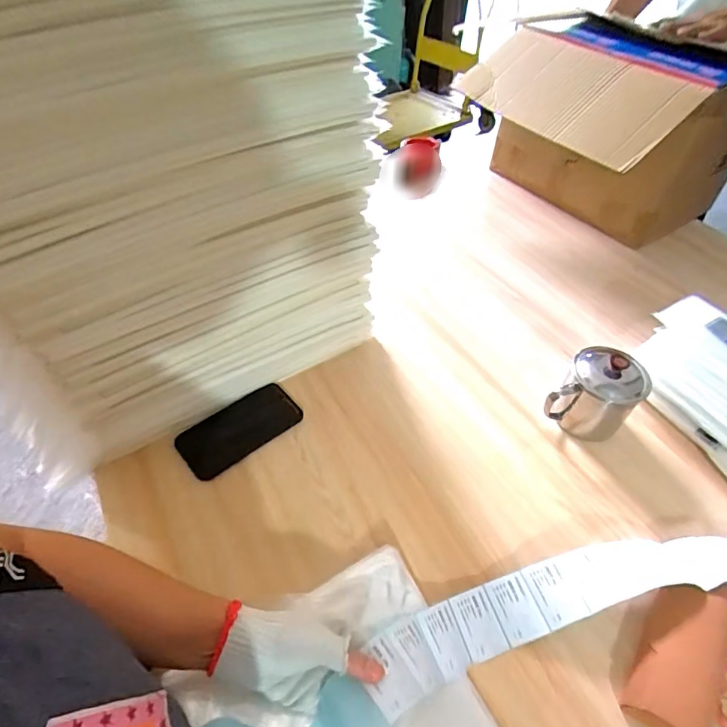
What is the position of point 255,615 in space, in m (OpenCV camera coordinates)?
(-0.091, 0.212, 0.397)

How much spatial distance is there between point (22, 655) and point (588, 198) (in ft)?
3.518

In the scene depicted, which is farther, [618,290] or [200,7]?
[618,290]

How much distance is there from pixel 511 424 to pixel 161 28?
1.826ft

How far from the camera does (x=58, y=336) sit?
0.423 metres

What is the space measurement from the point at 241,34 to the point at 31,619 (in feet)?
1.299

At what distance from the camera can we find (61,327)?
42.0cm

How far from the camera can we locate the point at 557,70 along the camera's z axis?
2.749 ft

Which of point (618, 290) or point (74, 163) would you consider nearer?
point (74, 163)

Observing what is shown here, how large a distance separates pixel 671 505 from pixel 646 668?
0.207m

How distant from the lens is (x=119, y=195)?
1.202 feet

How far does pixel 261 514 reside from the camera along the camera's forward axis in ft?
1.771

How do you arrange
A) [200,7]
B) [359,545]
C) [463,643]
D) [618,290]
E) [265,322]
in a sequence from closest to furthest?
[200,7], [463,643], [359,545], [265,322], [618,290]

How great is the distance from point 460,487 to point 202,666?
323 millimetres

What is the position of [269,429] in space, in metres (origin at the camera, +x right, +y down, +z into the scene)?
(-0.120, 0.084, 0.602)

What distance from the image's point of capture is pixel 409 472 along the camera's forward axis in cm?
57.6

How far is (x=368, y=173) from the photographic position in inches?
20.47

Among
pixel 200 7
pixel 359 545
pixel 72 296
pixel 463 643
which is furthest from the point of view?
pixel 359 545

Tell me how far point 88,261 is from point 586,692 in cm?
58.4

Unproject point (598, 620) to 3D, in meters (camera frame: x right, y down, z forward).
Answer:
(0.234, 0.256, 0.471)

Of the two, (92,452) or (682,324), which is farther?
(682,324)

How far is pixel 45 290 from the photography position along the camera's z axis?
38.7 cm

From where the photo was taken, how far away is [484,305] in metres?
0.786
